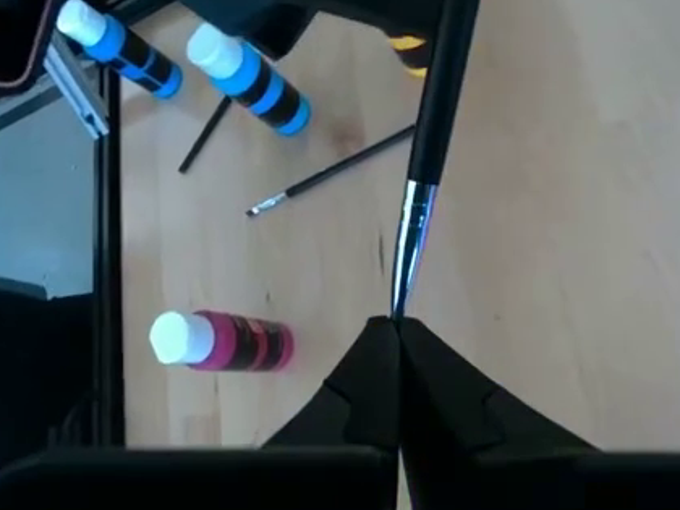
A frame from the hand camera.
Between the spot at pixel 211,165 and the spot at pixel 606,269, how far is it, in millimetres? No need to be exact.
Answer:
295 millimeters
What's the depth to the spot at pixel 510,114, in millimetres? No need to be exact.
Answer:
319 millimeters
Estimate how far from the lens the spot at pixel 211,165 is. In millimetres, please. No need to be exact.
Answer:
421 millimeters
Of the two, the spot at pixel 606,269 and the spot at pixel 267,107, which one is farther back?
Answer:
the spot at pixel 267,107
